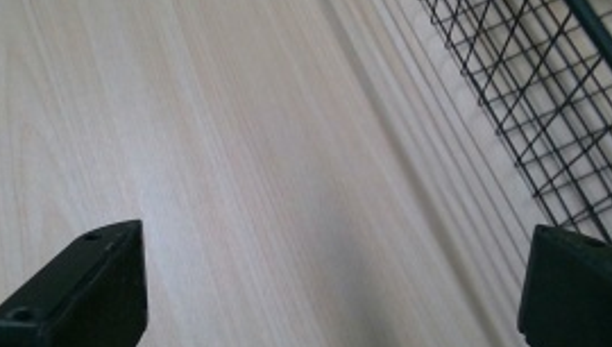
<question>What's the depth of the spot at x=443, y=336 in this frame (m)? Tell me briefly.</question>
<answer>It's about 0.167 meters away.</answer>
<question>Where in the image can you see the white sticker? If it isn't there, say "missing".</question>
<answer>missing</answer>
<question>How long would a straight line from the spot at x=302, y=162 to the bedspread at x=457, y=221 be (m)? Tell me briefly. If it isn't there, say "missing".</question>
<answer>missing</answer>
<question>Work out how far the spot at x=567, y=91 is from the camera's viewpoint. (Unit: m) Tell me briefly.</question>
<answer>Roughly 0.189 meters.</answer>
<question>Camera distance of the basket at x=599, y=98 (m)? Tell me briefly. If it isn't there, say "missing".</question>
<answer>Estimated at 0.187 meters.</answer>
